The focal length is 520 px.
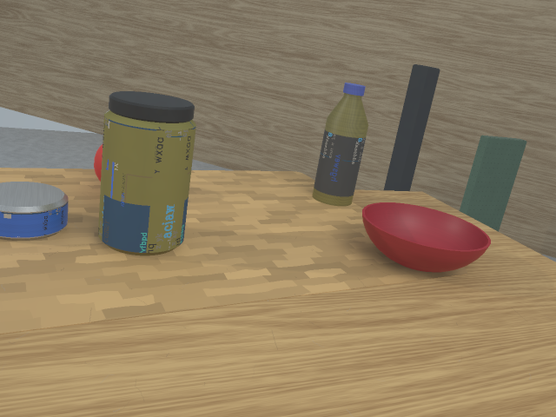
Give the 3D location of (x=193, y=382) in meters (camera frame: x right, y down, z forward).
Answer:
(-0.057, 0.117, 0.352)

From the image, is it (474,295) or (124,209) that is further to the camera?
(474,295)

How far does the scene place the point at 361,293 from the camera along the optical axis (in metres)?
0.519

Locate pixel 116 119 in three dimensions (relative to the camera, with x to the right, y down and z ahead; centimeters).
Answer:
(-14.6, -8.1, 47.6)

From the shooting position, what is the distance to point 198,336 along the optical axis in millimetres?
404

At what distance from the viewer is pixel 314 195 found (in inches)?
31.11

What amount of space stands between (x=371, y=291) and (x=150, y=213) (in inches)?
9.07

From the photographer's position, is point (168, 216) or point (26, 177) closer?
point (168, 216)

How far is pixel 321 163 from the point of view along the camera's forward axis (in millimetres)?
769

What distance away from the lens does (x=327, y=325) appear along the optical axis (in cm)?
45.0

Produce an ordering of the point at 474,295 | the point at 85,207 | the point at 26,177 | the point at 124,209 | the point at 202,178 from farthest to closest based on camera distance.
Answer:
the point at 202,178 > the point at 26,177 > the point at 85,207 > the point at 474,295 > the point at 124,209

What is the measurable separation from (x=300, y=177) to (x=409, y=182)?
1067mm

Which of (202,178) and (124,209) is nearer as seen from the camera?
(124,209)

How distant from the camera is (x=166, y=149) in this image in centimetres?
48.3

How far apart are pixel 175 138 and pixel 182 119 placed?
0.019 metres

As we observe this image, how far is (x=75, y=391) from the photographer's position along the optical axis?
32.7cm

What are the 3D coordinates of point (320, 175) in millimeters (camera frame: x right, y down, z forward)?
(62, -49, 774)

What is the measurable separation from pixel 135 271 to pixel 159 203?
67 mm

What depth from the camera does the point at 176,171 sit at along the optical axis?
1.637 ft

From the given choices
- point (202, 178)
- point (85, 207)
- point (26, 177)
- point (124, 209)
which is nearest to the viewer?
point (124, 209)

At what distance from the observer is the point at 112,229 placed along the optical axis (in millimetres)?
506

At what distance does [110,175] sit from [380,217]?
13.21 inches

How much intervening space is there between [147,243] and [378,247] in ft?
0.833
